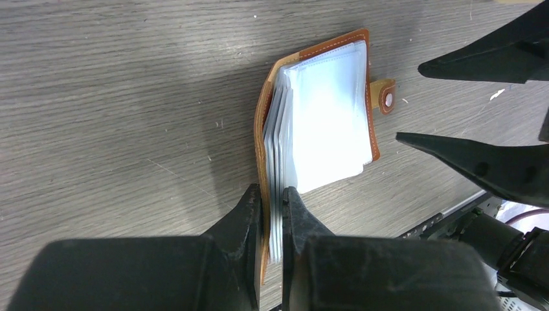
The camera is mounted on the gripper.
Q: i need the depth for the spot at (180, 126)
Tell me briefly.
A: Depth: 15.5 cm.
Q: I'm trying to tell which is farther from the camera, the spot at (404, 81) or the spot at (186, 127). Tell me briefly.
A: The spot at (404, 81) is further.
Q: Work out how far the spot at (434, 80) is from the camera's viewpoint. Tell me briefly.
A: Around 25.4 cm.
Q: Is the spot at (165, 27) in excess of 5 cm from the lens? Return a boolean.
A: True
